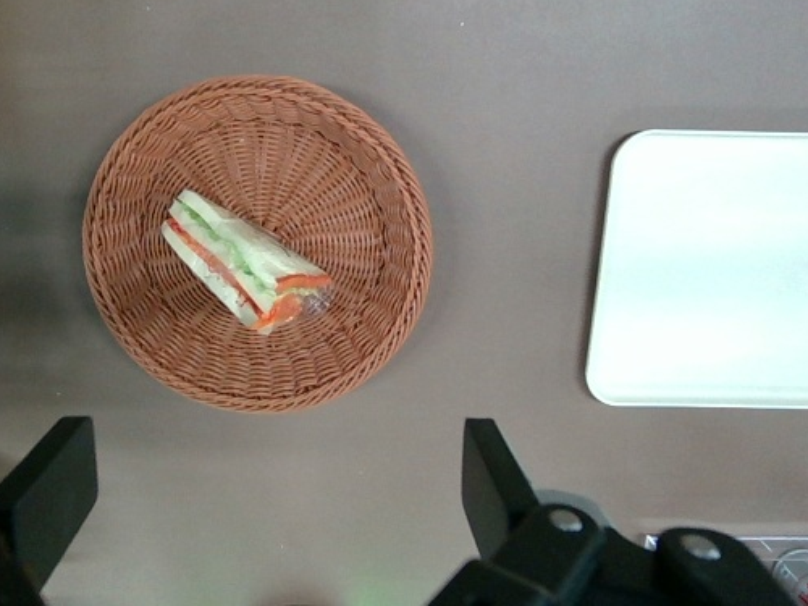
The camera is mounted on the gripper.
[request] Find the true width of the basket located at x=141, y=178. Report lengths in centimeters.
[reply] 29.1cm
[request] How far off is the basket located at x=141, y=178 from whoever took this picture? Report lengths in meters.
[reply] 0.540m
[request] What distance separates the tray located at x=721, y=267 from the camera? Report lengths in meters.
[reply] 0.577m
